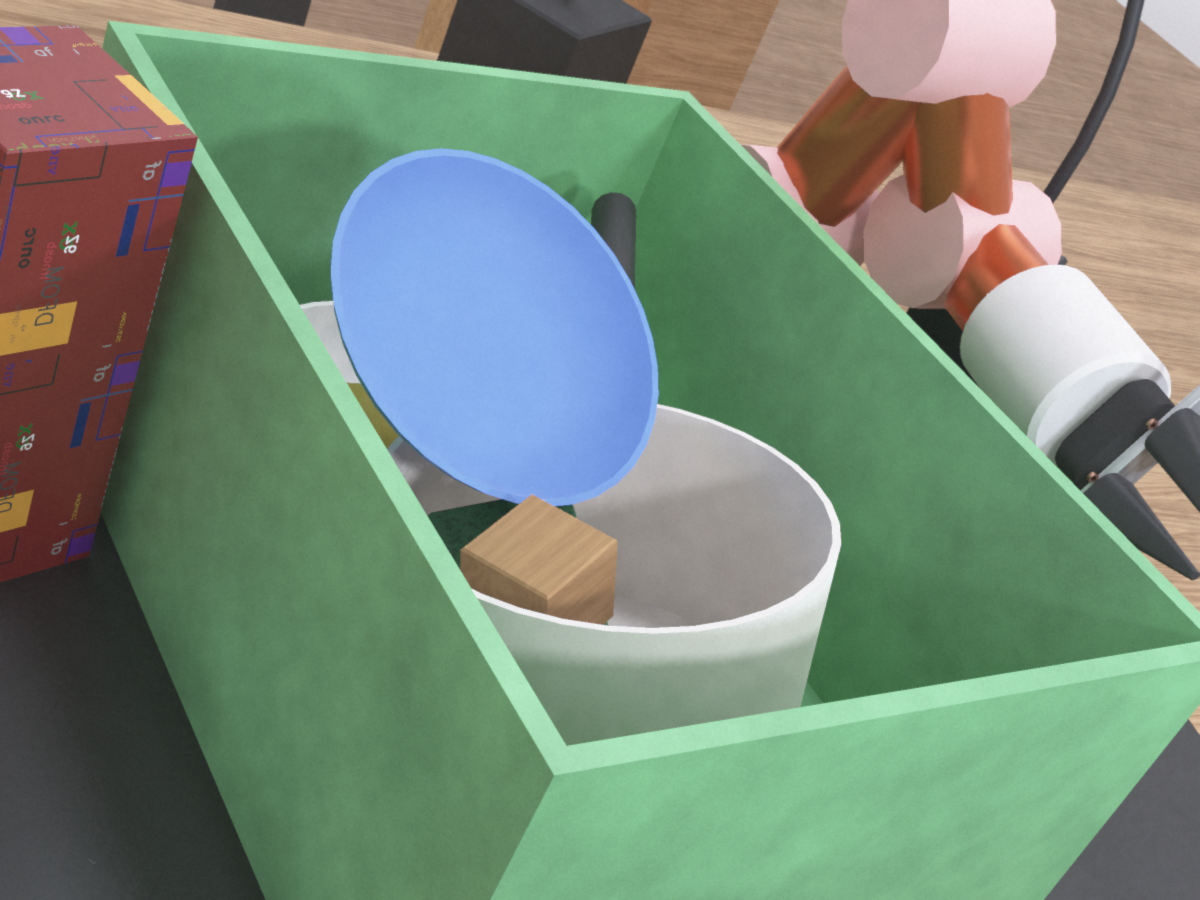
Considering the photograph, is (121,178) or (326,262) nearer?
(121,178)

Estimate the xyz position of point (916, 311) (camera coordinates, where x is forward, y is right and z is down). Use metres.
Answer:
(0.935, 0.179, -0.078)

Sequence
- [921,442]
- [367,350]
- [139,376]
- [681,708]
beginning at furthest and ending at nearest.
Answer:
[921,442], [139,376], [367,350], [681,708]

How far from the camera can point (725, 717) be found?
1.829 feet

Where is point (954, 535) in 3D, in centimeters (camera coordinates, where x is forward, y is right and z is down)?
(69.6, 14.9, 3.6)

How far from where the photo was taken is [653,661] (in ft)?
1.746

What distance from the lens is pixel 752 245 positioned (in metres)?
0.794

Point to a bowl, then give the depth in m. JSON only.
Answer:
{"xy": [493, 327], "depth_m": 0.659}

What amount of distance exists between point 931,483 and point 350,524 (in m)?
0.293

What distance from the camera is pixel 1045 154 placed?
462.4 cm

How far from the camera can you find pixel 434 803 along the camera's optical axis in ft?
1.553

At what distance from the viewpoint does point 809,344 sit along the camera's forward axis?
764 millimetres

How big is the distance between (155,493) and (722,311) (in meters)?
0.301

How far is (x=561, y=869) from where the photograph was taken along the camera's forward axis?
45.9 centimetres

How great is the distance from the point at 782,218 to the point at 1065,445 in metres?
0.166

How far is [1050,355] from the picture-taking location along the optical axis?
733 mm

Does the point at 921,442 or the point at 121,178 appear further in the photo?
the point at 921,442

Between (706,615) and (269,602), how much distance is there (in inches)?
8.17
